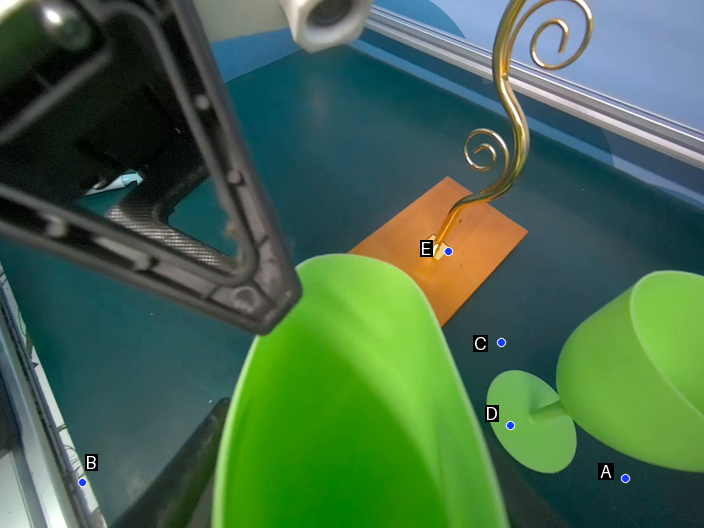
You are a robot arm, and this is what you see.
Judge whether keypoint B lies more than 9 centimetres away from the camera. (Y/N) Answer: Y
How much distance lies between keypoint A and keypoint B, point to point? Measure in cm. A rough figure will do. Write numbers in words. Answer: Forty-four centimetres
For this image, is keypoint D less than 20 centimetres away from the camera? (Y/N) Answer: N
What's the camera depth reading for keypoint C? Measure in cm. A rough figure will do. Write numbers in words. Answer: Thirty-two centimetres
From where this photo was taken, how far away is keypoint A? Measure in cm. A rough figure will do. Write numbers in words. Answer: Twenty-eight centimetres
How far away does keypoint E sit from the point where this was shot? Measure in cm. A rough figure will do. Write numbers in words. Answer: Thirty-five centimetres
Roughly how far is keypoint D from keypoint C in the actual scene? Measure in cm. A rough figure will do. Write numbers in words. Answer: Seven centimetres
